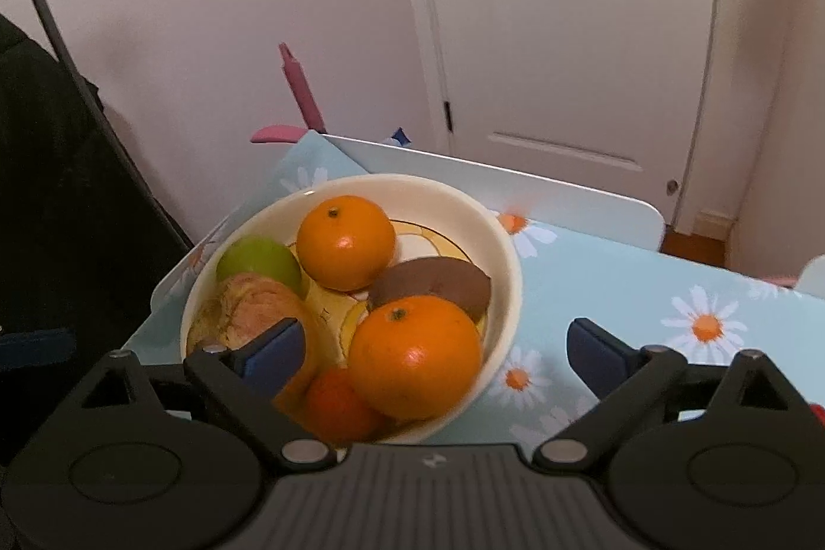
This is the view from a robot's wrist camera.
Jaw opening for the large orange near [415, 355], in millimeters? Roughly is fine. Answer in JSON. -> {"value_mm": 54}
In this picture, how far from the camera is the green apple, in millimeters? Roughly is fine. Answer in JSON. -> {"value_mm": 247}
